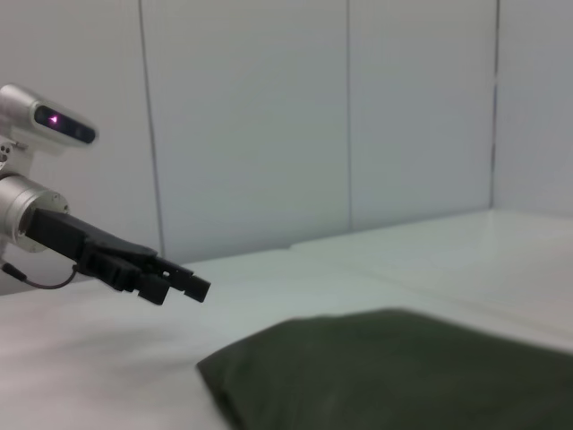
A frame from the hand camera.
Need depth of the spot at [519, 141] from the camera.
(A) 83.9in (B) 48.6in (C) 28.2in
B
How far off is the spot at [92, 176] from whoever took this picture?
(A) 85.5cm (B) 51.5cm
A
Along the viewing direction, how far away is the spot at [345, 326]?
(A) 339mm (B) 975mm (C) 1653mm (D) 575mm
D
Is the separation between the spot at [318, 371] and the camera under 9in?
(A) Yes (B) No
B
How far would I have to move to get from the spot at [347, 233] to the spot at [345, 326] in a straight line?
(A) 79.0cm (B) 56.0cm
B
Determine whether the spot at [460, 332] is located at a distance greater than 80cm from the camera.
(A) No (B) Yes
A
